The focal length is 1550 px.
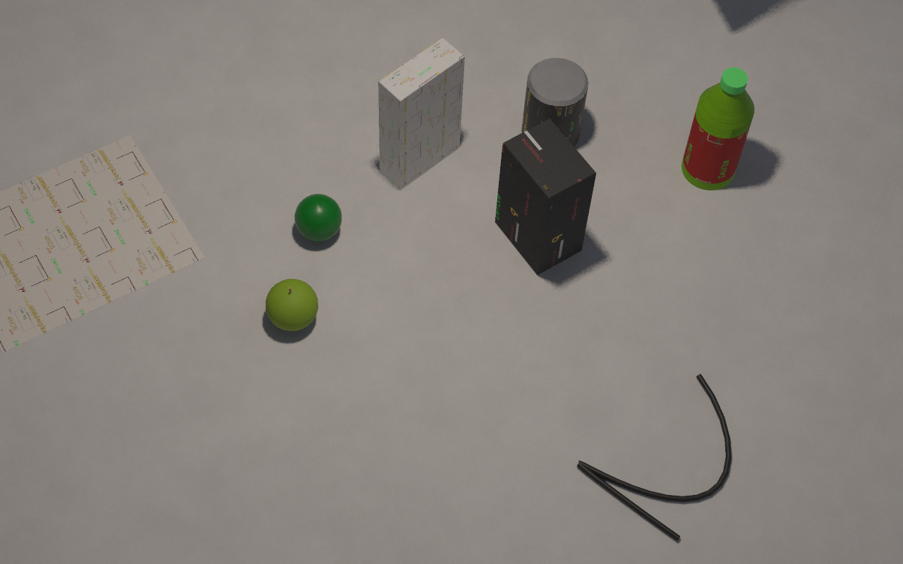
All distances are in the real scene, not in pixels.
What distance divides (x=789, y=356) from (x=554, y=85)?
426mm

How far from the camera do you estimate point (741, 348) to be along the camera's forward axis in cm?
181.5

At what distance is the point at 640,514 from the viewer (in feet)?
5.571

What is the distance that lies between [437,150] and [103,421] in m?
0.520

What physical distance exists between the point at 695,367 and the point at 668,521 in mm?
196

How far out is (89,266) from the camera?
1.846 metres

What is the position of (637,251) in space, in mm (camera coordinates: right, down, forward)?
(225, -37, 1880)

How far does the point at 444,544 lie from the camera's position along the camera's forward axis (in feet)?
5.505

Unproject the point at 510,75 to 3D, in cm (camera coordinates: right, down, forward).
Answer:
(7.6, -26.8, 201.5)

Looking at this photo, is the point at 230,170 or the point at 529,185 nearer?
the point at 529,185

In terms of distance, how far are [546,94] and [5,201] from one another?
26.35 inches

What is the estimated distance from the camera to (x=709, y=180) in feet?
6.272

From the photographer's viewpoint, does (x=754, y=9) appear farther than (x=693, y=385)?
Yes

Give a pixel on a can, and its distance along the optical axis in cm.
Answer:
(556, 96), 186.0 cm

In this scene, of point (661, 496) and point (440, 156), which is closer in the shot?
point (661, 496)

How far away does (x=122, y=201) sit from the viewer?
1895mm

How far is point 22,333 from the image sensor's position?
1797 millimetres

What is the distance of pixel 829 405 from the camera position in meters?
1.779
